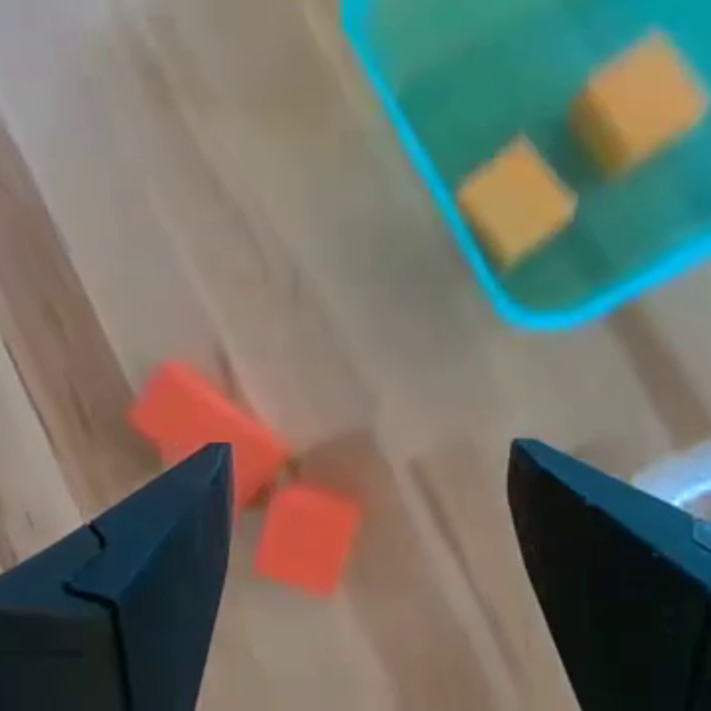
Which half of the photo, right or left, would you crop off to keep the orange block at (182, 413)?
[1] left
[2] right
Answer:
2
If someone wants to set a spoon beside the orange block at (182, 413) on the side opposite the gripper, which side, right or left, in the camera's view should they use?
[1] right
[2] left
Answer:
2
